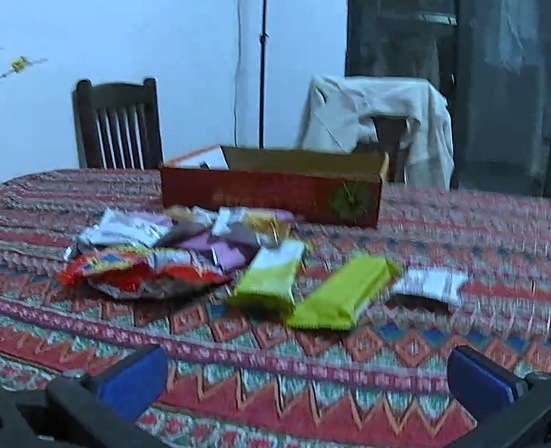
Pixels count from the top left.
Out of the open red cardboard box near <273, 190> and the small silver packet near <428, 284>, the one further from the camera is the open red cardboard box.
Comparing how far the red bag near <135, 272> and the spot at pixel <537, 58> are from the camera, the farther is the spot at pixel <537, 58>.
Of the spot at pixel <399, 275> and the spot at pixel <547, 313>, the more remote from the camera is the spot at pixel <399, 275>.
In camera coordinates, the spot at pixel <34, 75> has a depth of 88.7 centimeters.
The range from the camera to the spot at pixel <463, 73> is 193.0 centimeters.
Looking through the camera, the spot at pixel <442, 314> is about 34.5 centimeters away.
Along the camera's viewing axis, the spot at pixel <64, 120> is 102.1 centimeters out.
